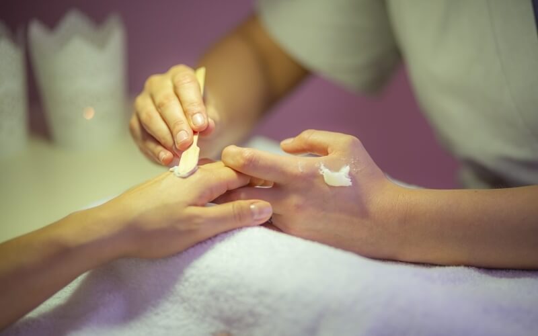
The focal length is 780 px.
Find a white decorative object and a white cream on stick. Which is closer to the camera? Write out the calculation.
White decorative object: pixel (81, 78), depth: about 81.6 cm
White cream on stick: pixel (193, 150), depth: about 63.2 cm
Depths: 63.2 < 81.6
Closer: white cream on stick
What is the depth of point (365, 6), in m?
0.805
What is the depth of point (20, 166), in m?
0.816
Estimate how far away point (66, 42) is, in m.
0.813
